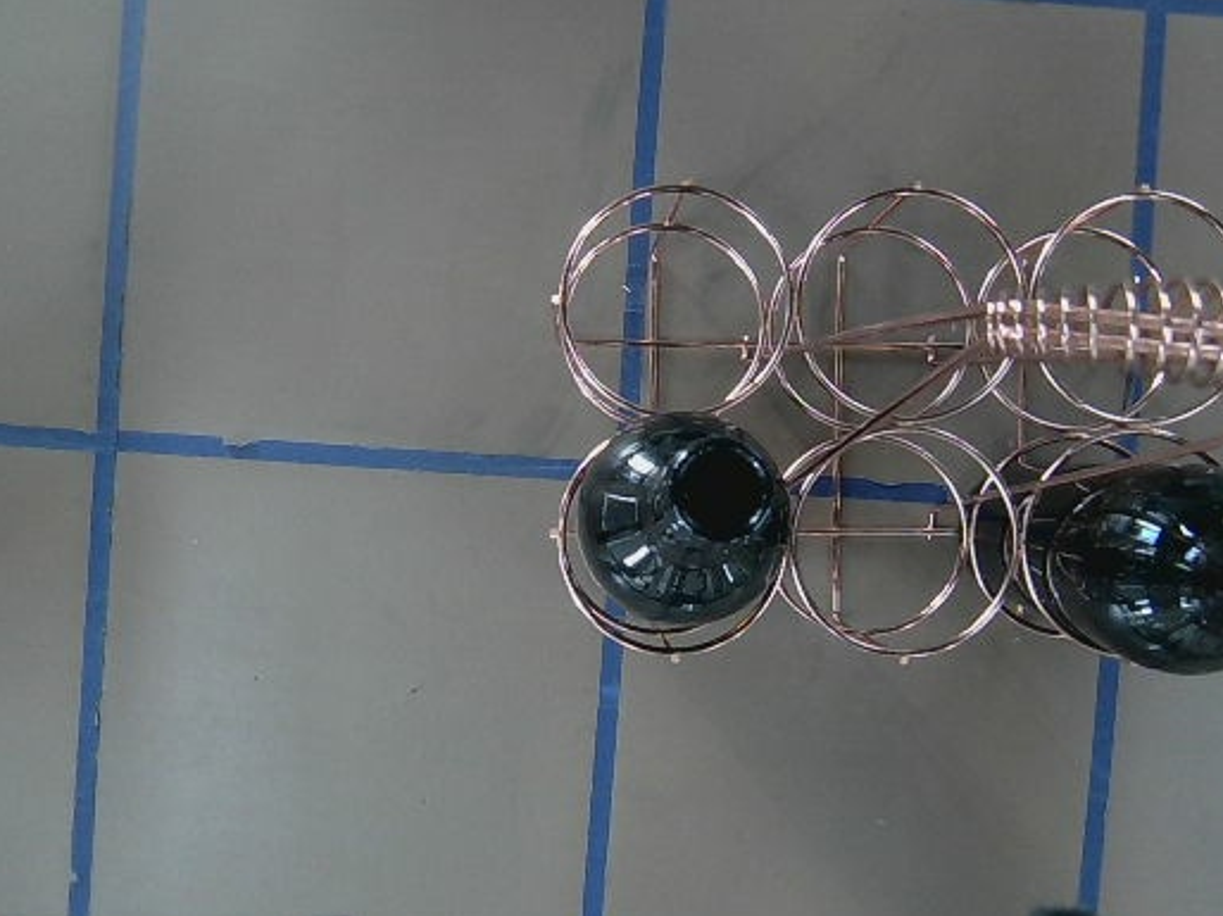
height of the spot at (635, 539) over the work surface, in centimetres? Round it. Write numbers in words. Eighteen centimetres
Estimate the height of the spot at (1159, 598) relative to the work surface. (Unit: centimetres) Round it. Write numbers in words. Seventeen centimetres
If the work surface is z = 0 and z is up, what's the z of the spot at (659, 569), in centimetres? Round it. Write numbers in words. Eighteen centimetres
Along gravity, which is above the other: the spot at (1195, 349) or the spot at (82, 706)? The spot at (1195, 349)
